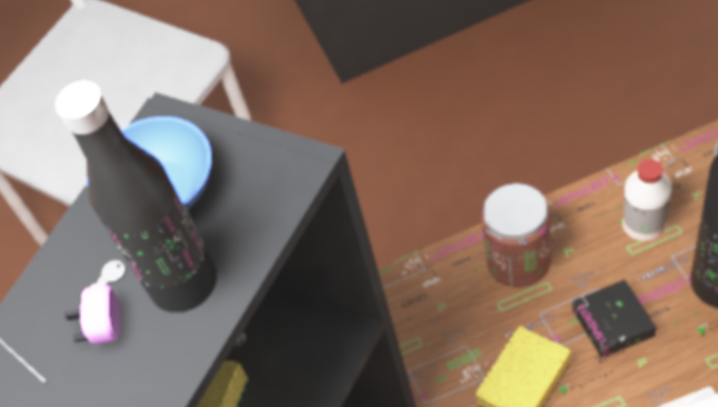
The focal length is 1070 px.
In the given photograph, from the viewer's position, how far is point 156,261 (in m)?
0.792

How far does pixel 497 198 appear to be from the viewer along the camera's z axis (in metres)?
1.408

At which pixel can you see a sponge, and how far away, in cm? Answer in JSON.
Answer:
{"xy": [522, 378], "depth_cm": 136.0}

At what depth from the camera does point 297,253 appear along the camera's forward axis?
1105 millimetres

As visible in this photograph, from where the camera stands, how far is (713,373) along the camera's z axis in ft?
4.485

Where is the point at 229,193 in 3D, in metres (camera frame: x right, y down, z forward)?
(-0.112, -0.009, 0.918)

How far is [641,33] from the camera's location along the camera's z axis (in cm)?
254.1

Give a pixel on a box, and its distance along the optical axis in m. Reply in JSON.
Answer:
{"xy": [614, 318], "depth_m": 1.401}

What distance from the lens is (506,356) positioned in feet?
4.531

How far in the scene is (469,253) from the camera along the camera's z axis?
59.96 inches

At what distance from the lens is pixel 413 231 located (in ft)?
7.646
